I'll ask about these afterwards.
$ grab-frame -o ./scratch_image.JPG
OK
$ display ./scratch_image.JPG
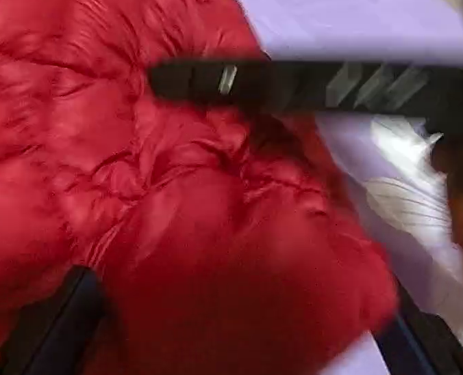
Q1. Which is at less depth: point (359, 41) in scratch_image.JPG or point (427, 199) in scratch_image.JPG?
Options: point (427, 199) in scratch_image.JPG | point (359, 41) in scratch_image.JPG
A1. point (427, 199) in scratch_image.JPG

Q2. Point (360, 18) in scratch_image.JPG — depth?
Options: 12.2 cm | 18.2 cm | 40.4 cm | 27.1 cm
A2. 40.4 cm

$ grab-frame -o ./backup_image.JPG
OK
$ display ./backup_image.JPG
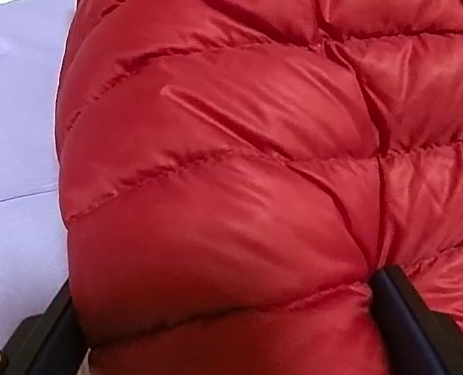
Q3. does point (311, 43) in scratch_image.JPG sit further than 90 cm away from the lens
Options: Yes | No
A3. No

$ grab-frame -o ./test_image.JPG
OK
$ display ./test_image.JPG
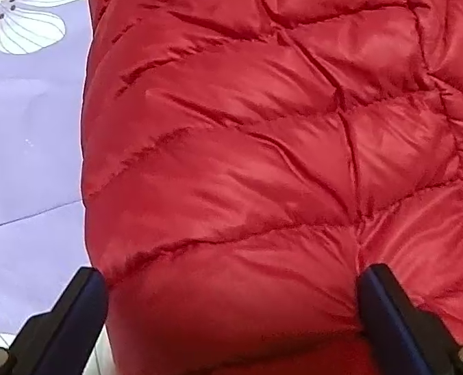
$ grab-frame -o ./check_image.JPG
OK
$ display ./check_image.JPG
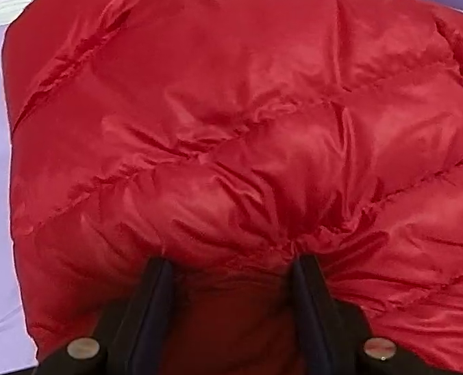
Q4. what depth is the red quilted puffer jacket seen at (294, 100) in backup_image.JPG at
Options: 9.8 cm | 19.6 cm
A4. 9.8 cm

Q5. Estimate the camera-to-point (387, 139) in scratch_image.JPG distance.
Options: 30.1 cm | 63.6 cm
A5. 30.1 cm

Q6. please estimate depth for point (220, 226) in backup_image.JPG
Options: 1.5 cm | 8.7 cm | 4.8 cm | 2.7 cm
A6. 8.7 cm

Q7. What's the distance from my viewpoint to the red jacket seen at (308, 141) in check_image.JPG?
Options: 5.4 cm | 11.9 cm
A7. 11.9 cm

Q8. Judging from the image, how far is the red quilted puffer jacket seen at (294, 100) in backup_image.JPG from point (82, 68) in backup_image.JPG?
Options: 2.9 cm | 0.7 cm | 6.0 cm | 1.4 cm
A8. 6.0 cm

